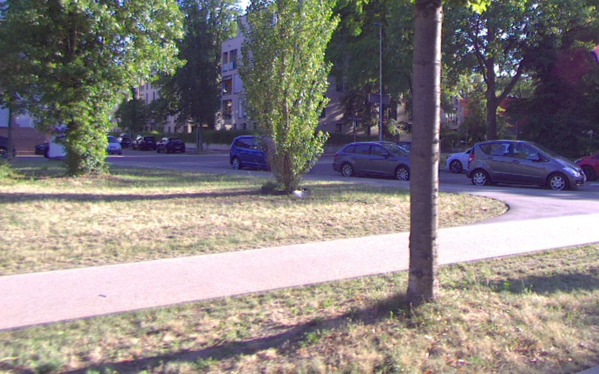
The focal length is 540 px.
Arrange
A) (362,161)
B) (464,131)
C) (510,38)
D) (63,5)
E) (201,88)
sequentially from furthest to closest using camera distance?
1. (464,131)
2. (201,88)
3. (510,38)
4. (362,161)
5. (63,5)

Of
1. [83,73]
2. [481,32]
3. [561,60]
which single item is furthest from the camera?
[481,32]

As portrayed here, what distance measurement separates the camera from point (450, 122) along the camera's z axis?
74.1 m

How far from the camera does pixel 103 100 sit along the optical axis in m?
15.8

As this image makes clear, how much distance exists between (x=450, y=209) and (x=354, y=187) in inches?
135

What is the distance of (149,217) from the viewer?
8.94 meters

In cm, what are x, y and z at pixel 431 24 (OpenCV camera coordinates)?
(105, -124, 416)

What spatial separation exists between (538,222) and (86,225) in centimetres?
724

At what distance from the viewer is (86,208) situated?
31.7ft

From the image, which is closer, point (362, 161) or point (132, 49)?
point (132, 49)

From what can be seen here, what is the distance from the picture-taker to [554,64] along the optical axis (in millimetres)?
28051

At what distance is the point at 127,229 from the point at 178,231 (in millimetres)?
707

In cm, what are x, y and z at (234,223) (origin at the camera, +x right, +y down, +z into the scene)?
(-100, 54, 878)

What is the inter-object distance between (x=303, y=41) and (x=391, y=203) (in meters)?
4.02

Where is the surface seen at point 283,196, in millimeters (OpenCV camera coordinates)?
(-310, 182, 11415)

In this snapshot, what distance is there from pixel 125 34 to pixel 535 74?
22385 millimetres

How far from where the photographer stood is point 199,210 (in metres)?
9.64

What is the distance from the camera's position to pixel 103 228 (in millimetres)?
8076

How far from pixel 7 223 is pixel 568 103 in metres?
27.4

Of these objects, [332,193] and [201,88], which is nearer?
[332,193]

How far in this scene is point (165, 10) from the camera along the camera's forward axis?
15.2 m

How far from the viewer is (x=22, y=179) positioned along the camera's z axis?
561 inches

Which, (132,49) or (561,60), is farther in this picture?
(561,60)
